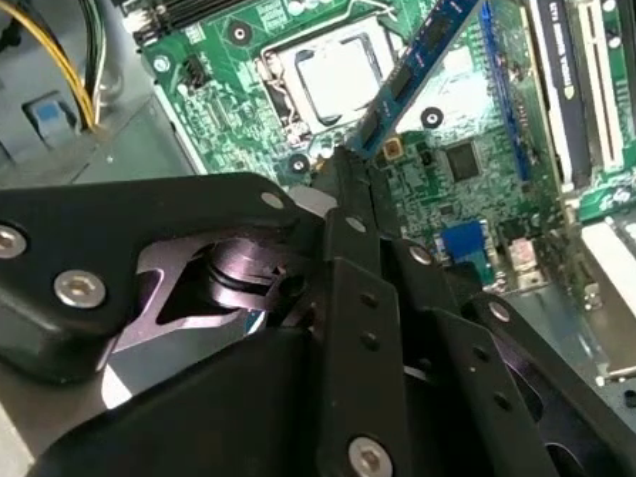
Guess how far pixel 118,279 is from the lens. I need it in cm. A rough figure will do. 8 cm, roughly.
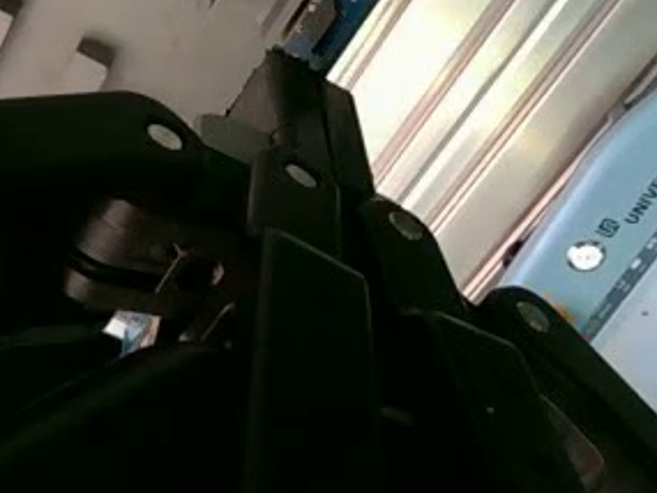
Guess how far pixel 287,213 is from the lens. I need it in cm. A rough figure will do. 11 cm, roughly.
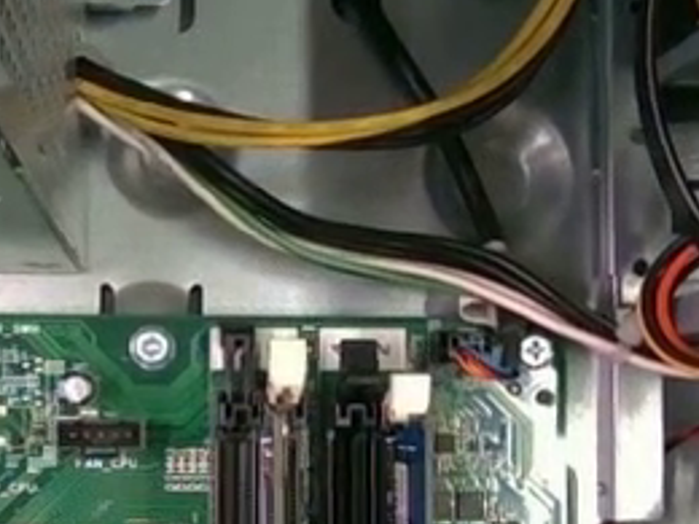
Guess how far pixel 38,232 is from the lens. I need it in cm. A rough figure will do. 16 cm, roughly.
